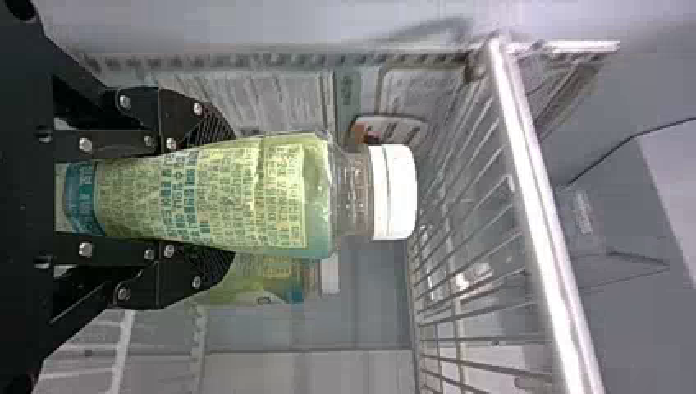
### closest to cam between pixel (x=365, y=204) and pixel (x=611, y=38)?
Pixel (x=365, y=204).

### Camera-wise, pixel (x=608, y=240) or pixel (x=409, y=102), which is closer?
Pixel (x=409, y=102).

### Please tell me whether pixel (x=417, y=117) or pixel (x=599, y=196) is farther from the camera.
Pixel (x=599, y=196).

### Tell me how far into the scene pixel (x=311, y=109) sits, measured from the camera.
~11.9 inches.

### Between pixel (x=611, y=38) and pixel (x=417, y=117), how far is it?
~5.7 inches.

